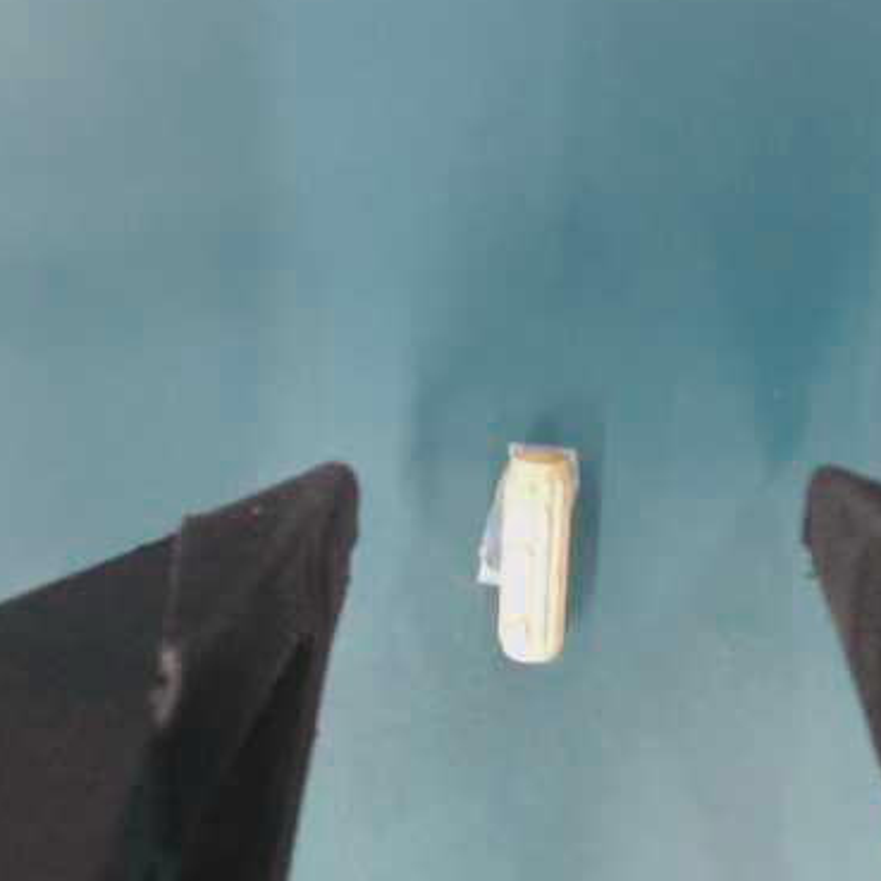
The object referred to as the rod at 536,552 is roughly 2.2 centimetres long.
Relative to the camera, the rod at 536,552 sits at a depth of 15.3 centimetres.
